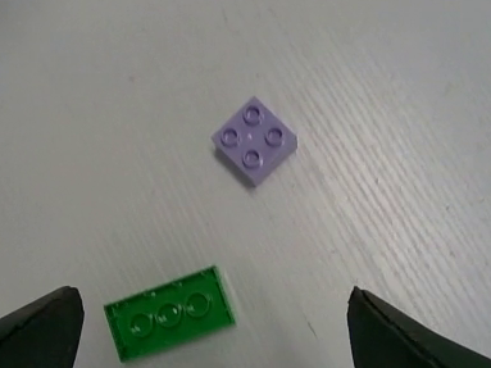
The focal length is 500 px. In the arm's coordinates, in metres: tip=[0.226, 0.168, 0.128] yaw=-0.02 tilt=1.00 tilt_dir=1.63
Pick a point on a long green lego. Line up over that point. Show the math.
Long green lego: at (171, 312)
Where the gripper would land: (250, 300)
Error right in the image ≈ -0.042 m
Error up in the image ≈ -0.007 m
Image right, in the arm's axes = (cos(yaw), sin(yaw)) = (cos(-0.02), sin(-0.02)) = (1.000, -0.020)
Image up, in the arm's axes = (-sin(yaw), cos(yaw)) = (0.020, 1.000)
Move = error right × image right + error up × image up = -0.042 × (1.000, -0.020) + (-0.007) × (0.020, 1.000) = (-0.042, -0.006) m
Goal = tip + move = (0.226, 0.168) + (-0.042, -0.006) = (0.184, 0.162) m
Distance to move = √((-0.042)² + (-0.006)²) = 0.042 m
Already lined up (within 0.02 m)? 0.042 ≥ 0.02, so no
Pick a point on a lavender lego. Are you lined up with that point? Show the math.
Lavender lego: at (255, 141)
Where the gripper would land: (250, 300)
Error right in the image ≈ 0.003 m
Error up in the image ≈ 0.079 m
Image right, in the arm's axes = (cos(yaw), sin(yaw)) = (cos(-0.02), sin(-0.02)) = (1.000, -0.020)
Image up, in the arm's axes = (-sin(yaw), cos(yaw)) = (0.020, 1.000)
Move = error right × image right + error up × image up = 0.003 × (1.000, -0.020) + 0.079 × (0.020, 1.000) = (0.005, 0.079) m
Goal = tip + move = (0.226, 0.168) + (0.005, 0.079) = (0.231, 0.247) m
Distance to move = √(0.005² + 0.079²) = 0.079 m
Lined up (within 0.02 m)? 0.079 ≥ 0.02, so no
